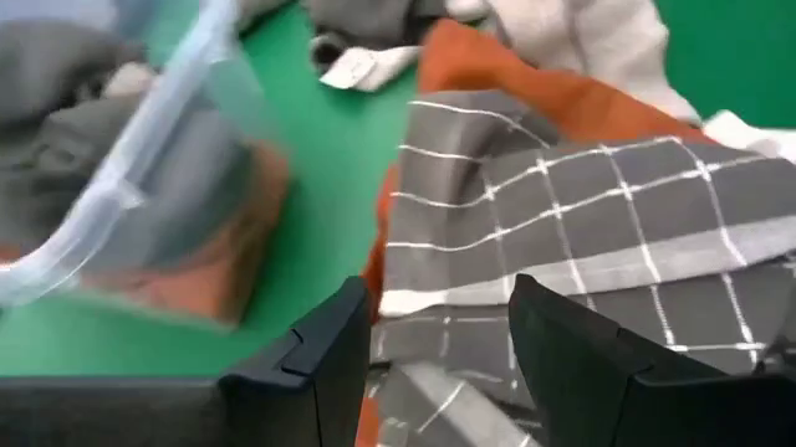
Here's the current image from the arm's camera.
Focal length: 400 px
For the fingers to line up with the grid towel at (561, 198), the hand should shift 0.075 metres right.
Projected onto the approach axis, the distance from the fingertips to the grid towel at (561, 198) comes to 0.112 metres.
